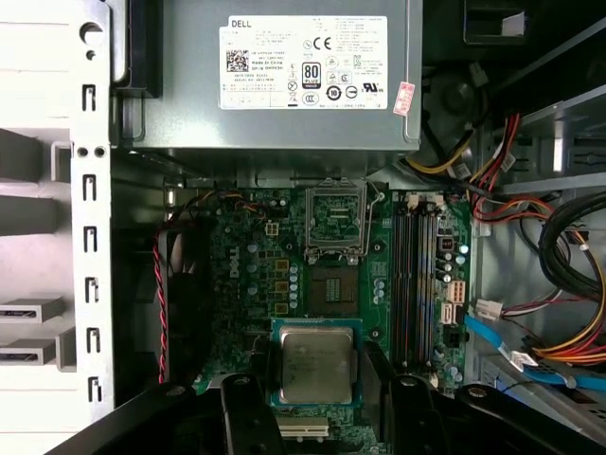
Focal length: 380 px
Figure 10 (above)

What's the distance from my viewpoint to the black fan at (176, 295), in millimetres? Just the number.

207

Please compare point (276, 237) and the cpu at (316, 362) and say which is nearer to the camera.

cpu at (316, 362)

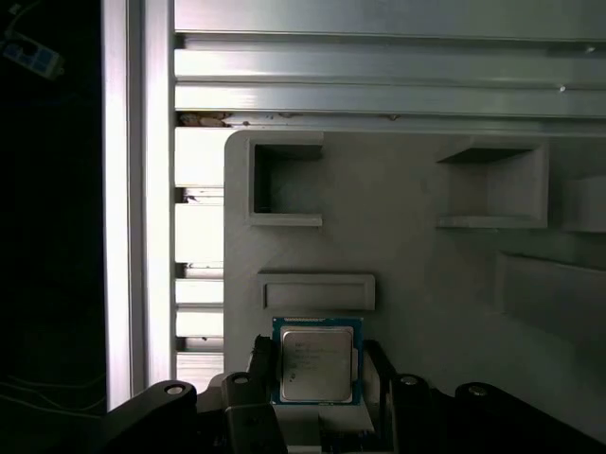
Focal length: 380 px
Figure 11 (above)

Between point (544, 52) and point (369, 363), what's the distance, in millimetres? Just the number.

187

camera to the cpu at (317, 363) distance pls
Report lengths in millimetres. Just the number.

154

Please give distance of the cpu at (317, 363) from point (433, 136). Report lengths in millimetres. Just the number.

125

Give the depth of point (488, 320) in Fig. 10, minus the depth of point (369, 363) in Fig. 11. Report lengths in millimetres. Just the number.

192

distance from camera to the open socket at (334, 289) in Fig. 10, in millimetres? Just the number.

320

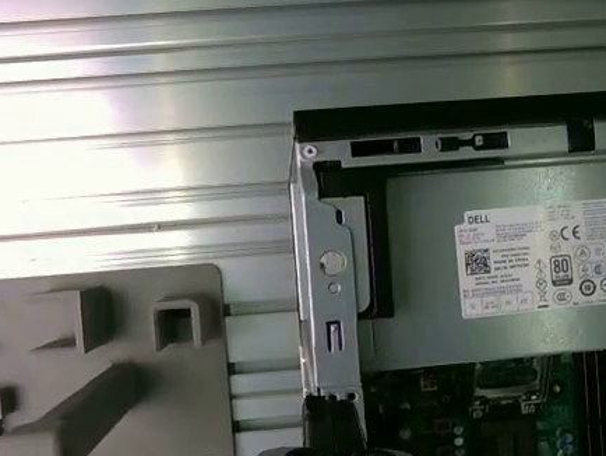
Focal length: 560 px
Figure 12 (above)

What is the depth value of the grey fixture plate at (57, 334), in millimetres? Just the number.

363

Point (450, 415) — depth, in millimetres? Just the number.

358

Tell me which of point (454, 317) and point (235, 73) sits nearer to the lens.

point (454, 317)

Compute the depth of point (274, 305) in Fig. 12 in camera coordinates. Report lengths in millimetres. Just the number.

373

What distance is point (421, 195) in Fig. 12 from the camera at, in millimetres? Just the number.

219

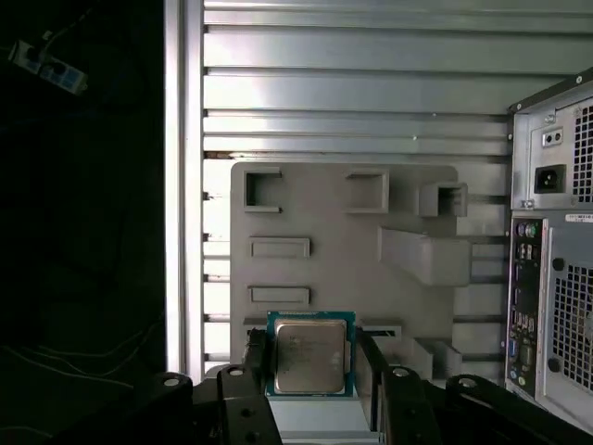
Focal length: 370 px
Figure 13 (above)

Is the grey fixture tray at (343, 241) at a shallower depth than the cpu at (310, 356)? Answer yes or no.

no

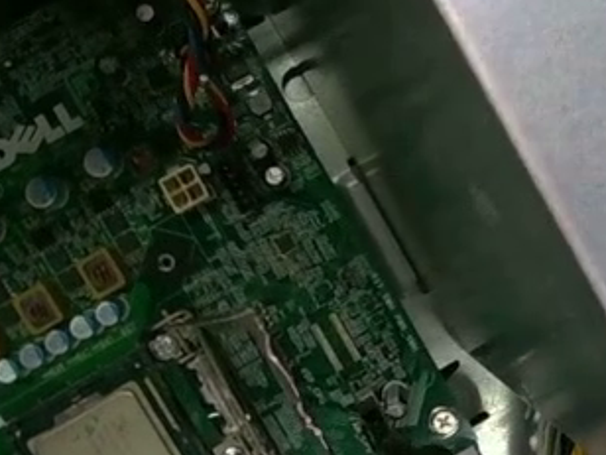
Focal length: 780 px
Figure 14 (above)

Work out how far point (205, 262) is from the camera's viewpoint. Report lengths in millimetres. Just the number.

216

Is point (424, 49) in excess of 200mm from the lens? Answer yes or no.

no

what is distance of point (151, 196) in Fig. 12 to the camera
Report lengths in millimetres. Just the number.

374

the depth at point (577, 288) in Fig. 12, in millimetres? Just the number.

222

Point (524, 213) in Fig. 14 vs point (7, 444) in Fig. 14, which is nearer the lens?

point (524, 213) in Fig. 14

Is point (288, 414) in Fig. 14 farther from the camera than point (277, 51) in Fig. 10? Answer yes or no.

yes

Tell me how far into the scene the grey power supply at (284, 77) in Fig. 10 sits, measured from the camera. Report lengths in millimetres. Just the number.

173

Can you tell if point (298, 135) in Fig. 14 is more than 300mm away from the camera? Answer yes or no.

no

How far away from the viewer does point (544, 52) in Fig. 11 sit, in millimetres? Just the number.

196

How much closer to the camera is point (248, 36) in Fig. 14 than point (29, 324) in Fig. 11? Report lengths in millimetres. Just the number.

821

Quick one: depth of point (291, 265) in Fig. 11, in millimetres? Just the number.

193

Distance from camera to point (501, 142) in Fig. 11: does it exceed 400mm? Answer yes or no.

no

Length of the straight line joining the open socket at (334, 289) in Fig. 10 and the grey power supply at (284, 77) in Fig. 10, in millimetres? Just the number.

193

